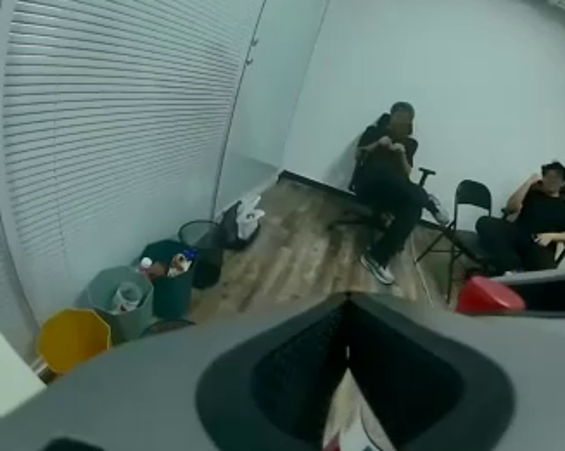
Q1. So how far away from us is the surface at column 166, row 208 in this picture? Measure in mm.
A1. About 1199 millimeters.

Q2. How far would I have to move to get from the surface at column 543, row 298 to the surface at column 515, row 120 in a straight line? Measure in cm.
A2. Roughly 288.9 centimeters in a straight line.

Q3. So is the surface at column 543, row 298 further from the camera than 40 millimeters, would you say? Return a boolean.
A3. true

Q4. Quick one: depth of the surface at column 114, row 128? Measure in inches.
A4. About 29.8 inches.

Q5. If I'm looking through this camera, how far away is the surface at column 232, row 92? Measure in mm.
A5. The surface at column 232, row 92 sits about 1265 millimeters away.

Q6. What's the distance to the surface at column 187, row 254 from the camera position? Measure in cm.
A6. It's roughly 114.7 centimeters from the lens.

